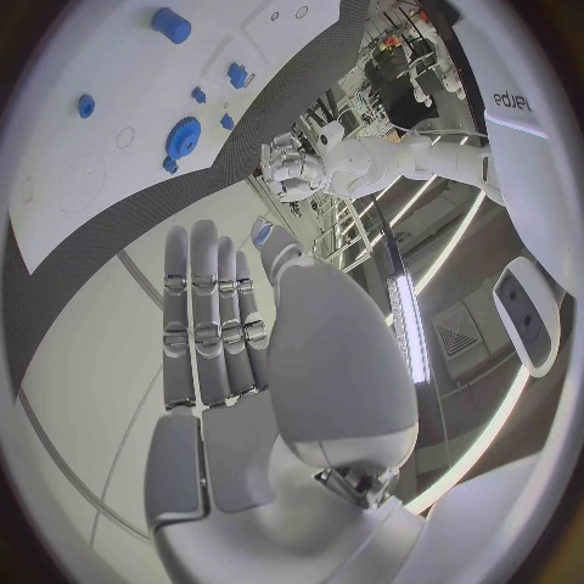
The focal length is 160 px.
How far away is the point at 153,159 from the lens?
0.17m

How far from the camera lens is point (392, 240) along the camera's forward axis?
0.67m

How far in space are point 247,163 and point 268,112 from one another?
0.847 feet

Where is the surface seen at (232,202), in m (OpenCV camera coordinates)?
(-0.437, -0.582, 1.233)

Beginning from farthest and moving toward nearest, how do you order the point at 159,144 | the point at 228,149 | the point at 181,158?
the point at 228,149
the point at 181,158
the point at 159,144

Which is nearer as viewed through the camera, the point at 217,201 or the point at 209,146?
the point at 209,146

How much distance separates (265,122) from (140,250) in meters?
0.87

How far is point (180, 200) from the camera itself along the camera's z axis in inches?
14.25

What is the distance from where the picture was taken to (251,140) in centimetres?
42.2

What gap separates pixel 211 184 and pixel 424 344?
0.87 m

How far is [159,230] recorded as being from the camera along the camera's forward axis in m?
0.81

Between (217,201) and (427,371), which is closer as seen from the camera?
(427,371)

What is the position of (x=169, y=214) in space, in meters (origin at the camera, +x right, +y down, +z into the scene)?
(-0.317, -0.167, 0.364)

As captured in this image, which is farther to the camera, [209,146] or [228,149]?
[228,149]

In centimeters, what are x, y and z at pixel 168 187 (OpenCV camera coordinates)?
(-25.1, -17.7, 27.1)

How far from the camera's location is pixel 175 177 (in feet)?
0.87

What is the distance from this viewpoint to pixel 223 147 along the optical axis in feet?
1.09

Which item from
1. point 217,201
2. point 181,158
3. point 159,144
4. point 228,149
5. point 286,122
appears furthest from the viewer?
point 217,201

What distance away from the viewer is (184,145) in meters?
0.18

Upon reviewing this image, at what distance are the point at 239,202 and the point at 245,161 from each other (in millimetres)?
808

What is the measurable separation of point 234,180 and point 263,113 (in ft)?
1.09

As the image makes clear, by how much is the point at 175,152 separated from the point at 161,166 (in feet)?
0.13

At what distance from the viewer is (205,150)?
10.79 inches
